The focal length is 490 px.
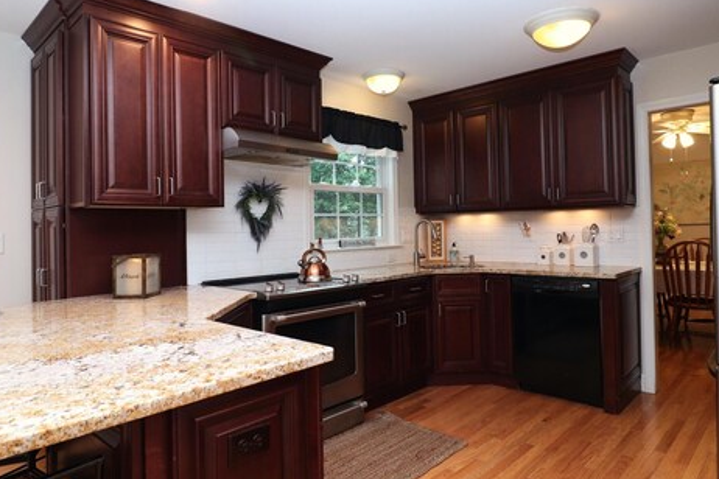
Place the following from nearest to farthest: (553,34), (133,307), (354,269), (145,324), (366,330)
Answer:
(145,324), (133,307), (553,34), (366,330), (354,269)

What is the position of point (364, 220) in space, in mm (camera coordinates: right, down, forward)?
(48, -175, 4326)

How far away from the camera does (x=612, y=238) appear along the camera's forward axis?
151 inches

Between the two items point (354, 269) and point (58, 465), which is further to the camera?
point (354, 269)

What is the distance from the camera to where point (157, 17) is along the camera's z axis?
2.52m

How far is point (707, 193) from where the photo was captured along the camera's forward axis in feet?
21.3

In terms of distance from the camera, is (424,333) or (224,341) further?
(424,333)

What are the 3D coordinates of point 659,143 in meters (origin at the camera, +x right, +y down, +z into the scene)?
(3.85, -1.23, 6.24)

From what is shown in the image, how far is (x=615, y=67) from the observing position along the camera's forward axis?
3.44 m

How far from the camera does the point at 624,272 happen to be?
341 cm

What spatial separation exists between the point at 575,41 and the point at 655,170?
17.2 ft

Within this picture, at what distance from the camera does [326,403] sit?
9.74 ft

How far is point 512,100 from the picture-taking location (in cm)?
397

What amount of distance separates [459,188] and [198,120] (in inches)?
95.3

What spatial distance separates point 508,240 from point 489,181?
61 centimetres

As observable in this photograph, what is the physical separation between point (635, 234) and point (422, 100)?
2.13 metres

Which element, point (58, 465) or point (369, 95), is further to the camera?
point (369, 95)

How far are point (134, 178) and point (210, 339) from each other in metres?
1.35

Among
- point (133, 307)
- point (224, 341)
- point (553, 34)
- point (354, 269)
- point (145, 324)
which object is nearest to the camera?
point (224, 341)

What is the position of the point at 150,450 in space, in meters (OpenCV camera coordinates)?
(-0.46, 0.46, 1.07)

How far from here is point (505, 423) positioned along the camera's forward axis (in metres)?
3.14

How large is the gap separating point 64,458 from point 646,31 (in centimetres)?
371

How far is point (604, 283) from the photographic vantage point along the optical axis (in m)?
3.29
